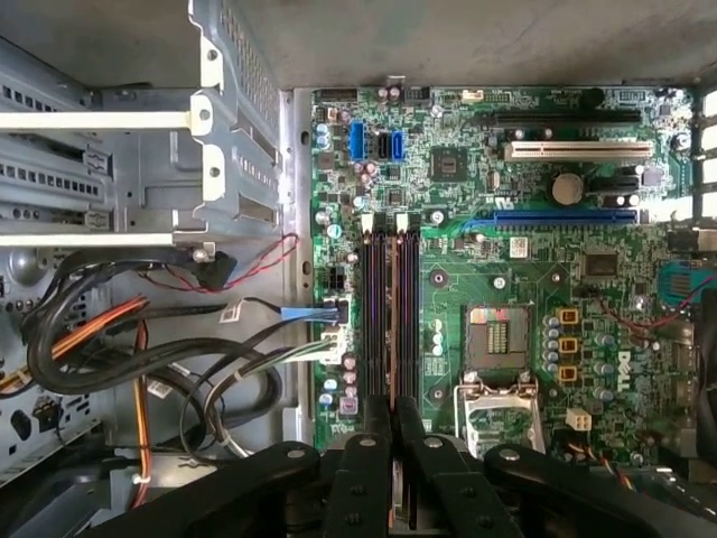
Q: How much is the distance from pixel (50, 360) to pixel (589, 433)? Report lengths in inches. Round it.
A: 12in
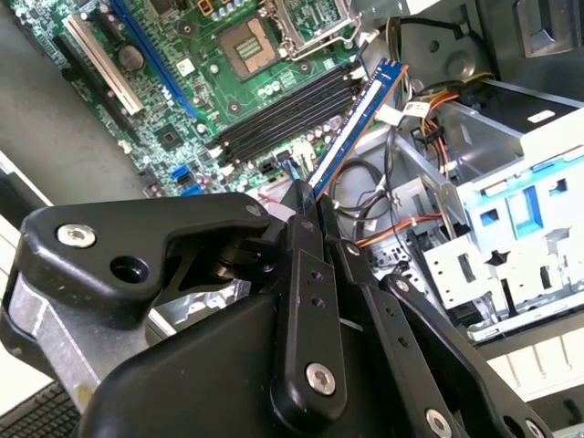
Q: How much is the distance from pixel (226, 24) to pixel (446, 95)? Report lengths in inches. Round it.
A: 8in
